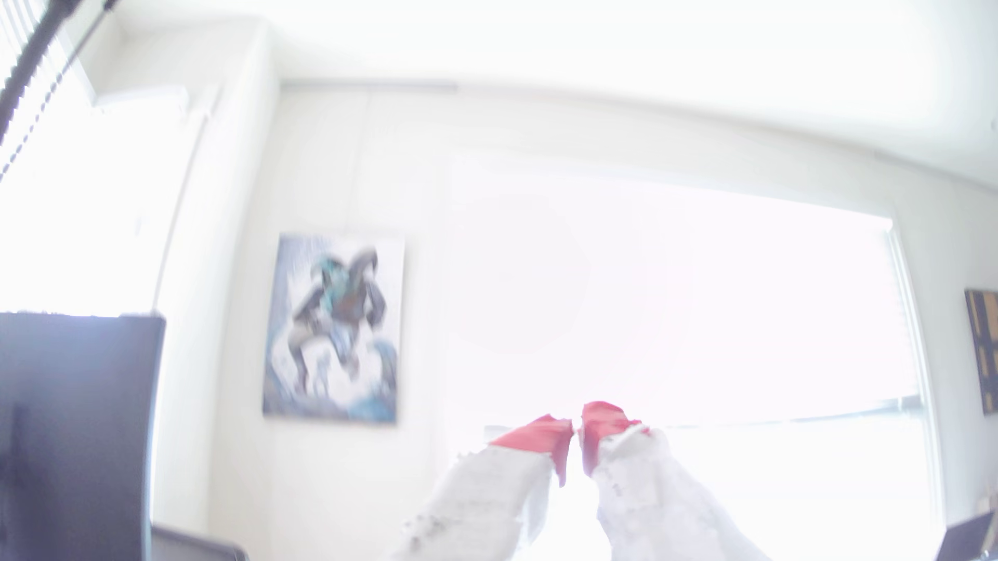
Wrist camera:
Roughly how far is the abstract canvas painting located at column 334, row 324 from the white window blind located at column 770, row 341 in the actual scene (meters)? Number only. 1.224
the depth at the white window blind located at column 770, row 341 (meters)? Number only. 1.730
